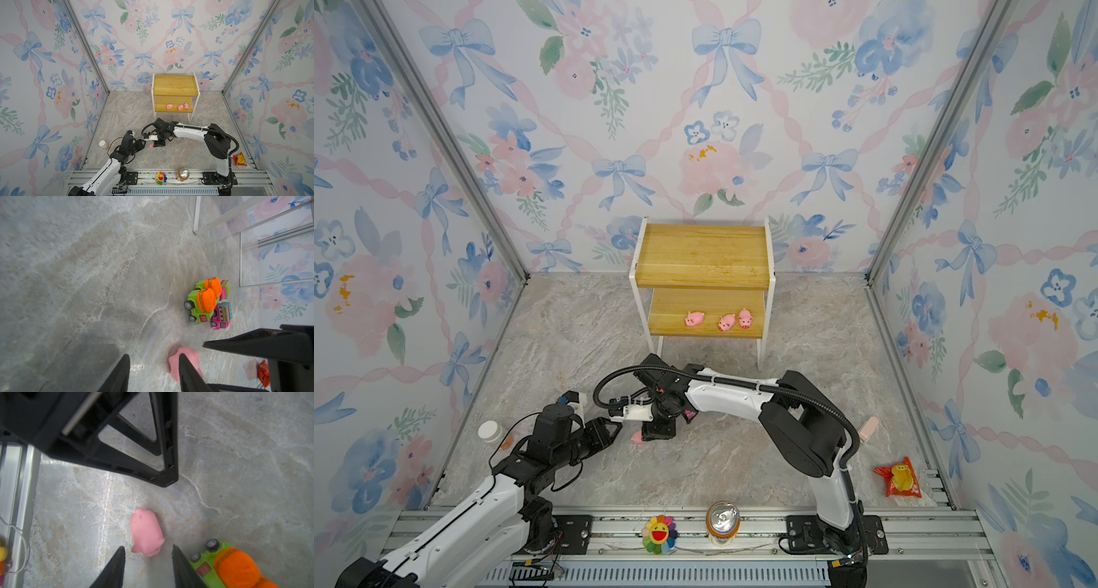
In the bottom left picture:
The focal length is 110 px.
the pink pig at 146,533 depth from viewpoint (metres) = 0.106
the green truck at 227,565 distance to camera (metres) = 0.092
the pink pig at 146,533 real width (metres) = 0.030
